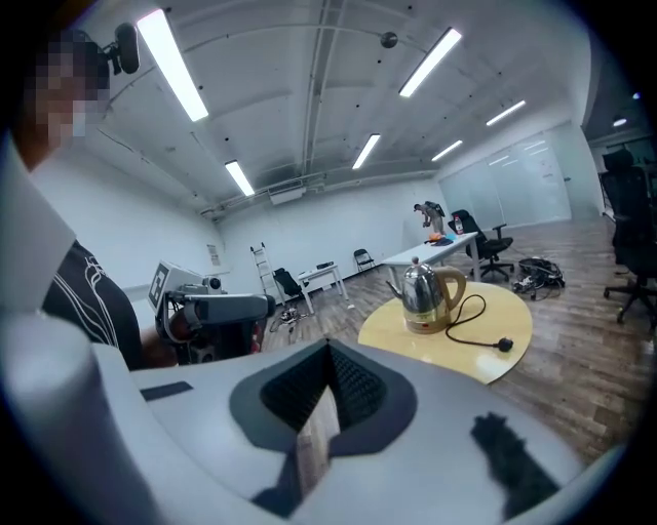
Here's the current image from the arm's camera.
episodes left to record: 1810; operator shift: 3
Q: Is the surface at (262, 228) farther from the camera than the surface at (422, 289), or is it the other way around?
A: surface at (262, 228)
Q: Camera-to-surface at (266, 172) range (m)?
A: 3.40
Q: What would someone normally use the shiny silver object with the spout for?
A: It is normally used for boiling water.
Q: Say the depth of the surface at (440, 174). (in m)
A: 5.02
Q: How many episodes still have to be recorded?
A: 1810 episodes
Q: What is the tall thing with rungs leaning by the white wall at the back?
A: A ladder
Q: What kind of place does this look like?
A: It looks like a large office or workshop room with white walls and a wood-look floor.
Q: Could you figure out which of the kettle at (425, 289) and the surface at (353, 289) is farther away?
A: surface at (353, 289)
